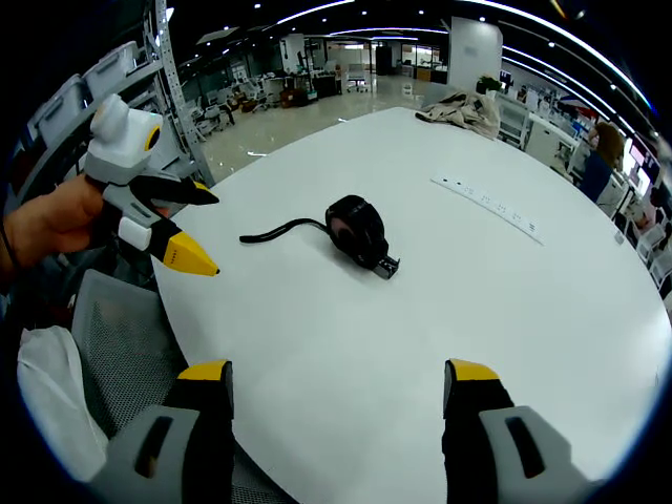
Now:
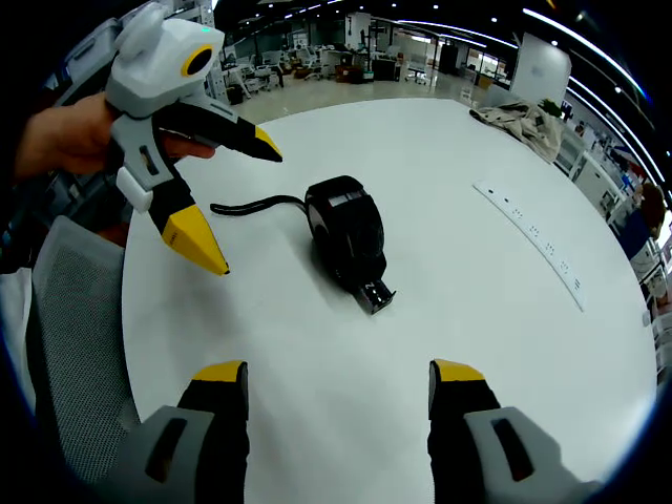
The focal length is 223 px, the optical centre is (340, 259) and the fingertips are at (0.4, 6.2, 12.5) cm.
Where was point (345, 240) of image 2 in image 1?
[364, 234]
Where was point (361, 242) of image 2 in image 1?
[373, 232]
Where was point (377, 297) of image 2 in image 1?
[389, 266]
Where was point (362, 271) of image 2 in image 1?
[376, 251]
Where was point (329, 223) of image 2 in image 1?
[351, 225]
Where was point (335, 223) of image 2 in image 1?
[355, 224]
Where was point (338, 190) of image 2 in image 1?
[351, 204]
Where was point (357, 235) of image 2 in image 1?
[371, 228]
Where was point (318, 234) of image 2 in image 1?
[341, 236]
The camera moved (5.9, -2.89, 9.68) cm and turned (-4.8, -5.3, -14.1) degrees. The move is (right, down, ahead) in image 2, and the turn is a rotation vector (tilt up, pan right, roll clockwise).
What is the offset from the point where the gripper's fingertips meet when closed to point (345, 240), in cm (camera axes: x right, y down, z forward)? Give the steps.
Same point in image 1: (364, 234)
Lens distortion: small
Without the rotation = (364, 234) rotated by (4.8, 5.3, 14.1) degrees = (393, 224)
Disparity in x = 393 - 345 = 48 px
Pixels from centre = 393 - 340 = 53 px
Depth = (focal length * move right - pixels from centre * move ahead) / disparity = (223 * 5.9 - 53 * 9.68) / 48 = (1315.7 - 513.04) / 48 = 802.66 / 48 = 16.7 cm
Right of the camera = (x - centre x) * depth / focal length = (345 - 340) * 16.7 / 223 = 0.4 cm
Down from the camera = (y - centre y) * depth / focal length = (240 - 259) * 16.7 / 223 = -1.4 cm
From the fingertips = (right, down, depth) - fingertips = (0.4, -1.4, 16.7) - (0.4, 6.2, 12.5) = (0.0, -7.6, 4.2) cm
If I closed now, would that point be between the fingertips? no
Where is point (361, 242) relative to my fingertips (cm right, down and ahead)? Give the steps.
Same point in image 1: (373, 232)
Lens distortion: small
Without the rotation = (373, 232) rotated by (4.8, 5.3, 14.1) degrees = (403, 224)
Disparity in x = 403 - 361 = 42 px
Pixels from centre = 403 - 340 = 63 px
Depth = (focal length * move right - pixels from centre * move ahead) / disparity = (223 * 5.9 - 63 * 9.68) / 42 = (1315.7 - 609.84) / 42 = 705.86 / 42 = 16.8 cm
Right of the camera = (x - centre x) * depth / focal length = (361 - 340) * 16.8 / 223 = 1.6 cm
Down from the camera = (y - centre y) * depth / focal length = (242 - 259) * 16.8 / 223 = -1.3 cm
From the fingertips = (right, down, depth) - fingertips = (1.6, -1.3, 16.8) - (0.4, 6.2, 12.5) = (1.2, -7.5, 4.3) cm
If I closed now, would that point be between the fingertips? no
